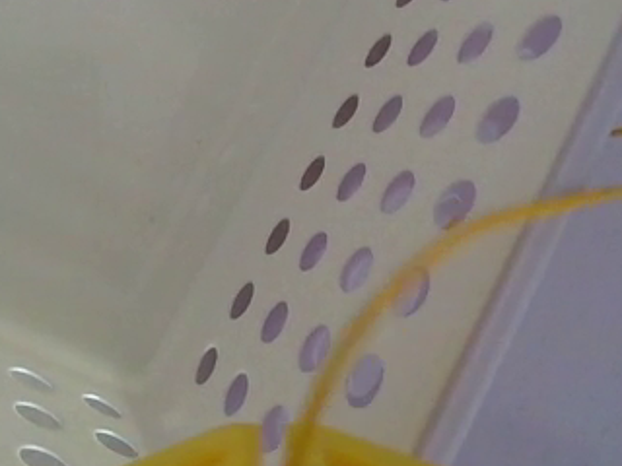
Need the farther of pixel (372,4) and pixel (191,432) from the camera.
pixel (372,4)
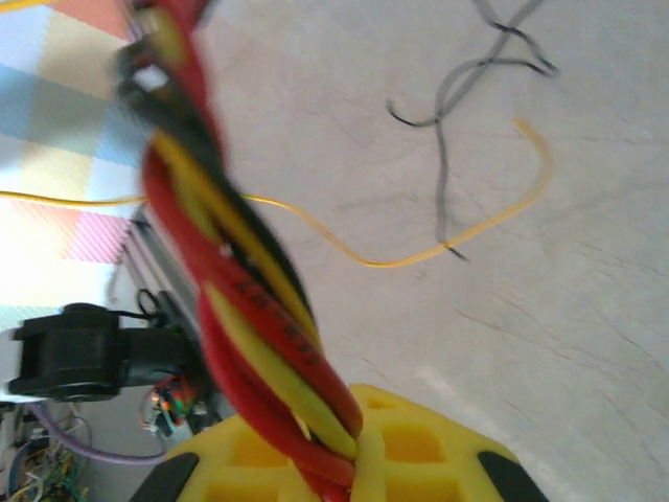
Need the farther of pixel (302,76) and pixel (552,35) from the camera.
pixel (302,76)
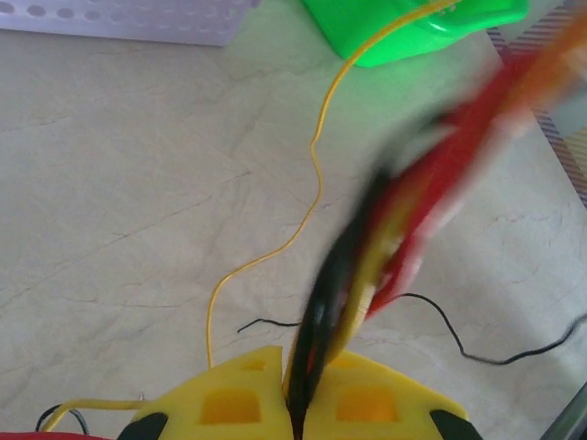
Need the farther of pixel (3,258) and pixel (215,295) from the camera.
pixel (215,295)
